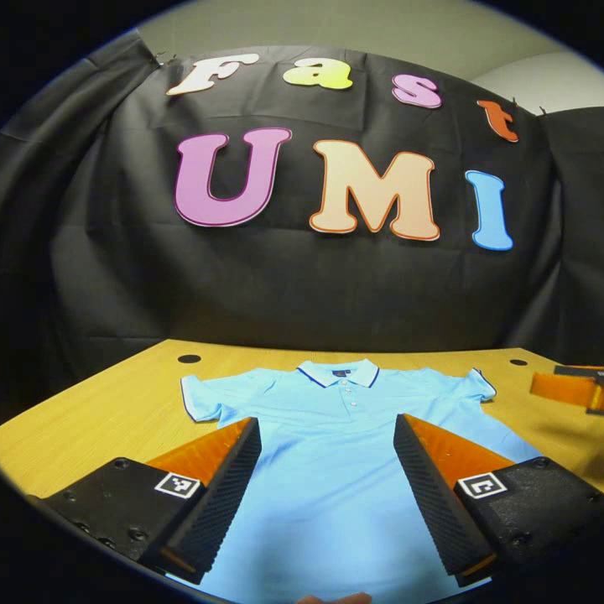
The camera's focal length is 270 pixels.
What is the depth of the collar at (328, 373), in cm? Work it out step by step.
True size ~ 14.4 cm
Edge pixels: (302, 373), (377, 373)
Size in pixels = 377 - 302 = 75 px
Depth = focal length * true size / size in pixels = 270 * 14.4 / 75 = 51.8 cm
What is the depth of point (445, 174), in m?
0.63
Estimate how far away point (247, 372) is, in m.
0.48
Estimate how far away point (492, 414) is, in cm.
31.5
